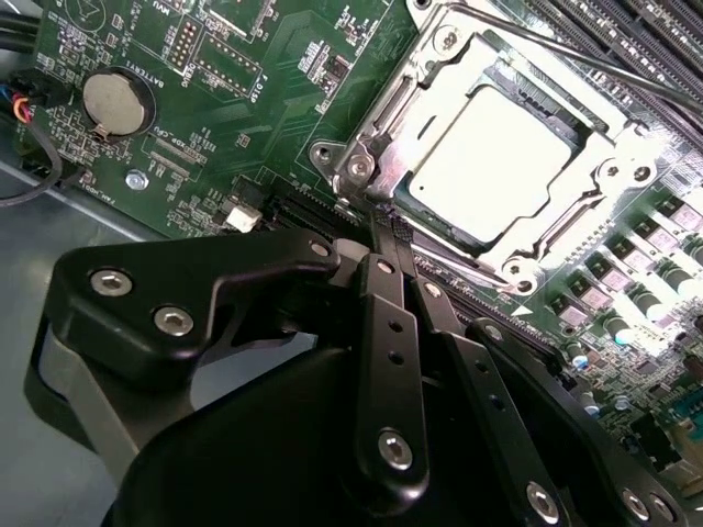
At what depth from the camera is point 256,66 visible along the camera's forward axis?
138 mm

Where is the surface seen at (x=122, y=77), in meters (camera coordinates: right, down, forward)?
(-0.072, -0.058, 0.136)

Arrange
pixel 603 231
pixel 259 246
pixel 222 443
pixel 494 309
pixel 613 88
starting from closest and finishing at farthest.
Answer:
1. pixel 222 443
2. pixel 259 246
3. pixel 613 88
4. pixel 603 231
5. pixel 494 309

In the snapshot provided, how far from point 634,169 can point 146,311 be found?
15.5 centimetres

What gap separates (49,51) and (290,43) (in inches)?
3.10

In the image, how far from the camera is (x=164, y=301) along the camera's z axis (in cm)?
7.4

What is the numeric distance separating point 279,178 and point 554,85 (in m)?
0.10

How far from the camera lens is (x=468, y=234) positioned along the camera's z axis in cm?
15.5

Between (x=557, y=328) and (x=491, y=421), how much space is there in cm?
12.3

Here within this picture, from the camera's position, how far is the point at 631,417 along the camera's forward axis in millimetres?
206

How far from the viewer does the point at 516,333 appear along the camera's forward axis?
179 millimetres

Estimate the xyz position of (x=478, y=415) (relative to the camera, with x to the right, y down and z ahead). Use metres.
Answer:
(0.023, 0.028, 0.078)

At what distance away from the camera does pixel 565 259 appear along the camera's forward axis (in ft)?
0.54

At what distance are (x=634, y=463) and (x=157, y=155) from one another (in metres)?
0.16

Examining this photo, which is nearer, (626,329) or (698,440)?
(626,329)

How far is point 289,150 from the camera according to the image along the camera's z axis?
151 millimetres

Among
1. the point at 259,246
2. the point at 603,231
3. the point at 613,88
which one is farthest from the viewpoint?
the point at 603,231

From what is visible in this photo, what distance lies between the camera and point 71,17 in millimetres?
134

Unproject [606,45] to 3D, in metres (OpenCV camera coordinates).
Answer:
(0.076, -0.064, 0.128)

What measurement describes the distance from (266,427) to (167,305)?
2.6 centimetres

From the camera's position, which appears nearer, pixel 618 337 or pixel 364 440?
pixel 364 440

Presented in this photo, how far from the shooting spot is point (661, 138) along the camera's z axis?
5.57 inches

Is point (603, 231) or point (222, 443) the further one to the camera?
point (603, 231)
